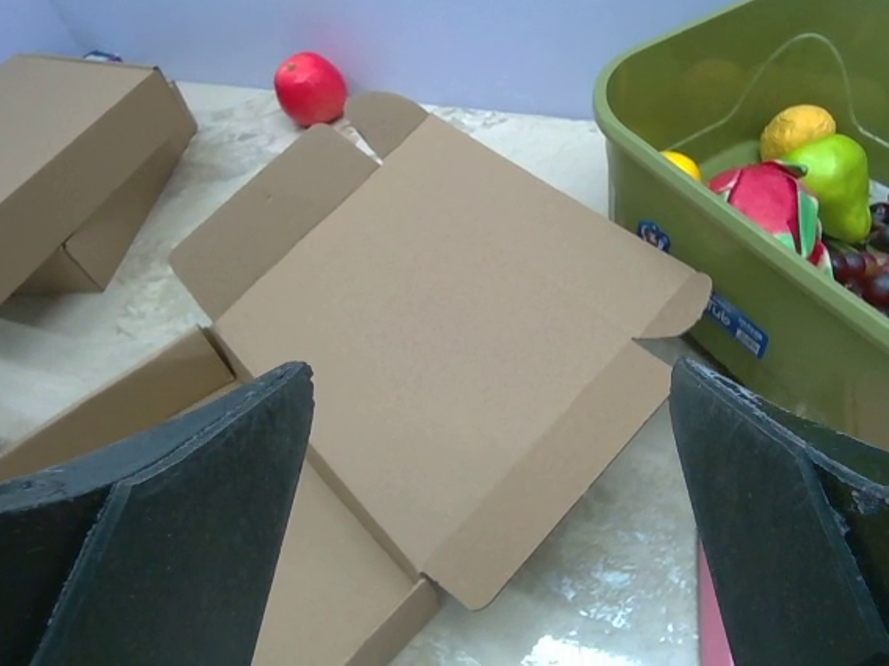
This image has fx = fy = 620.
Q: What does the red ball near column 311, row 85 measure across? Round it. Answer in a sentence.
A: I'd put it at 3 inches.
Q: Give the depth of the red ball near column 311, row 85 relative to the camera. Round it. Tell me briefly.
A: Around 26 inches.
Q: Guess how far the closed brown box near column 57, row 149 is from the lens. Round it. Tell me briefly.
A: Roughly 20 inches from the viewpoint.
